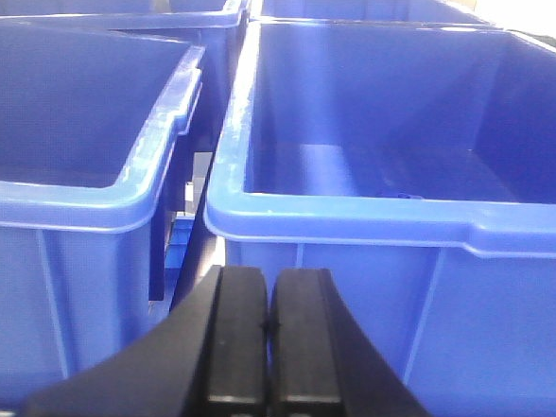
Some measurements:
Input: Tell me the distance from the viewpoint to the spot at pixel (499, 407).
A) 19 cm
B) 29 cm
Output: B) 29 cm
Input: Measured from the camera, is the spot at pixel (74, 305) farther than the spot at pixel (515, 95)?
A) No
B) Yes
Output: A) No
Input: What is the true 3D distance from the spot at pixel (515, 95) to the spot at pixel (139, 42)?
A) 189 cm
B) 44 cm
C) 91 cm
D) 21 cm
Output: B) 44 cm
